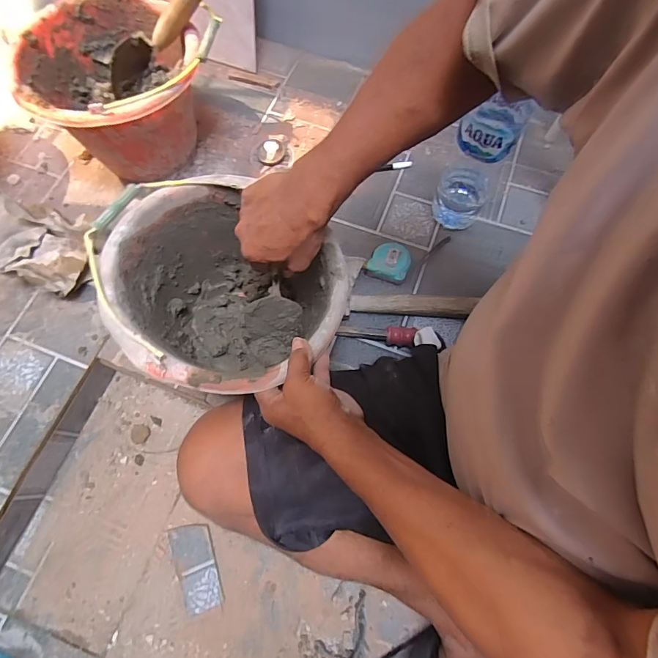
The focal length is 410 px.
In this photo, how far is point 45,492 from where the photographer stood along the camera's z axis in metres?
0.668

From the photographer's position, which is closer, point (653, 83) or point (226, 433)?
point (653, 83)

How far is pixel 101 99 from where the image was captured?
747mm

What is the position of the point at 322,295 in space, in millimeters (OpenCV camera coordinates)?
(-8, -44, 548)

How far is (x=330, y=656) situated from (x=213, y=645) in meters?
0.169

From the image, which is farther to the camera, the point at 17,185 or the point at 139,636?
the point at 17,185

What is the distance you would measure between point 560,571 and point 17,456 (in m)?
0.701

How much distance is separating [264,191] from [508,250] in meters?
0.492

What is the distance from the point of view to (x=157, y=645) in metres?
0.598

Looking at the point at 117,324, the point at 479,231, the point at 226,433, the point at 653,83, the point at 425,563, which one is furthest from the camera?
the point at 479,231

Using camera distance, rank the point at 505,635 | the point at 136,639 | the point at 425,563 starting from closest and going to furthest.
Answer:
the point at 505,635
the point at 425,563
the point at 136,639

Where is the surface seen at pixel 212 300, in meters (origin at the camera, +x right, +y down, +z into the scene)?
(-0.191, -0.047, 0.682)

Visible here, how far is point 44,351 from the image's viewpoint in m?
0.668

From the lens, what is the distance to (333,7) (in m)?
0.749

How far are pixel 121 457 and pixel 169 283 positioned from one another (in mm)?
313

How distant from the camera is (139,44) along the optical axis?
0.688 m

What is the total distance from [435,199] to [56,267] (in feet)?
2.143

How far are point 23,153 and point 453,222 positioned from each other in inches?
33.07

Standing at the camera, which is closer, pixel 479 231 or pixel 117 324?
pixel 117 324

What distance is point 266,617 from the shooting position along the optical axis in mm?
614

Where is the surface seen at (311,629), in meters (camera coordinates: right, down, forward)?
(-0.026, 0.440, 0.606)

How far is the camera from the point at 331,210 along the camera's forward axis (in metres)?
0.418

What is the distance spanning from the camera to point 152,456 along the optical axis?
0.690m
